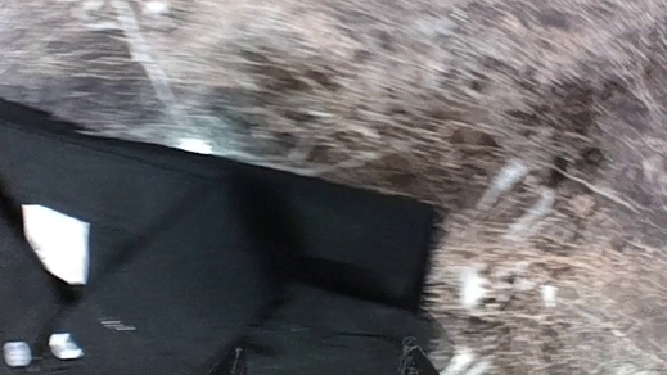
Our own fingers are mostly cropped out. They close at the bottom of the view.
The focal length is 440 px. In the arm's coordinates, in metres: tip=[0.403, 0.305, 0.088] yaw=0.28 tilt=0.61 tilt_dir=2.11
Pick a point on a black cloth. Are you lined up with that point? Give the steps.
Black cloth: pixel (217, 253)
Where the gripper would land if lowered straight down: (347, 318)
Gap right in the picture ≈ -0.039 m
Gap up in the picture ≈ 0.023 m
Picture right, in the arm's axes = (cos(yaw), sin(yaw)) = (cos(0.28), sin(0.28)) = (0.961, 0.276)
Picture up, in the arm's axes = (-sin(yaw), cos(yaw)) = (-0.276, 0.961)
Move = gap right × picture right + gap up × picture up = -0.039 × (0.961, 0.276) + 0.023 × (-0.276, 0.961) = (-0.044, 0.011) m
Target = tip + move = (0.403, 0.305) + (-0.044, 0.011) = (0.359, 0.316) m
Length of the move = √((-0.044)² + 0.011²) = 0.045 m
Lined up (within 0.02 m)? 0.045 ≥ 0.02, so no
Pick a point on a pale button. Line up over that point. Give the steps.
Pale button: pixel (17, 352)
Where the gripper would land if lowered straight down: (347, 318)
Gap right in the picture ≈ -0.147 m
Gap up in the picture ≈ -0.034 m
Picture right, in the arm's axes = (cos(yaw), sin(yaw)) = (cos(0.28), sin(0.28)) = (0.961, 0.276)
Picture up, in the arm's axes = (-sin(yaw), cos(yaw)) = (-0.276, 0.961)
Move = gap right × picture right + gap up × picture up = -0.147 × (0.961, 0.276) + (-0.034) × (-0.276, 0.961) = (-0.132, -0.073) m
Target = tip + move = (0.403, 0.305) + (-0.132, -0.073) = (0.271, 0.232) m
Length of the move = √((-0.132)² + (-0.073)²) = 0.151 m
Lined up before moving (within 0.02 m)? 0.151 ≥ 0.02, so no
